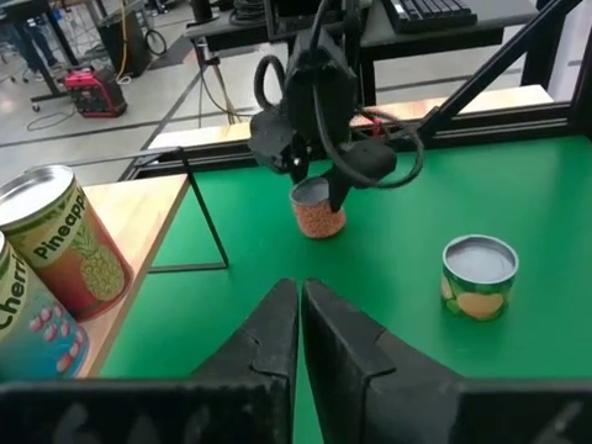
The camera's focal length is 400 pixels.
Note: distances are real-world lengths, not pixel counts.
distance from the spot at pixel x=522, y=295 to the spot at pixel x=421, y=262 is roughly 104 millimeters
distance from the spot at pixel x=489, y=355 to the spot at pixel x=371, y=164 is roughly 209 millimeters
distance from the spot at pixel x=151, y=99 to the spot at pixel x=169, y=21 is roughly 2223 millimeters
Between the spot at pixel x=207, y=37 and the spot at pixel x=522, y=295, the greater distance from the camera belongs to the spot at pixel x=207, y=37.
The scene depth at the spot at pixel x=169, y=21 is 5053 millimeters.
